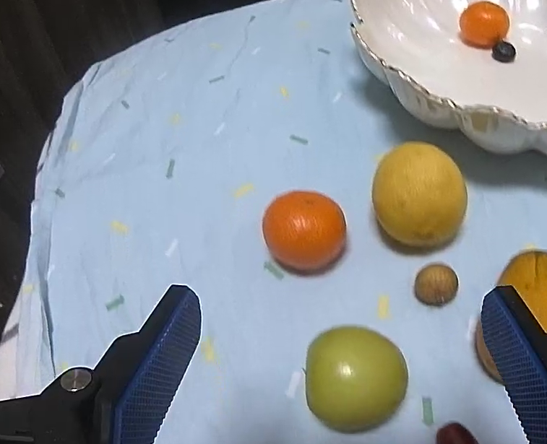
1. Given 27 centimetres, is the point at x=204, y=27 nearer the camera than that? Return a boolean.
false
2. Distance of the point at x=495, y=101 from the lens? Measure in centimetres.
30 centimetres
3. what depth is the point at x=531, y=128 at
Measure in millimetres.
210 millimetres
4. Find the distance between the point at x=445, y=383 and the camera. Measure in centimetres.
20 centimetres
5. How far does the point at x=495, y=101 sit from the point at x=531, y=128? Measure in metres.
0.10 metres
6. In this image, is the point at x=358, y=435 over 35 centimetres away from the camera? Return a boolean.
false
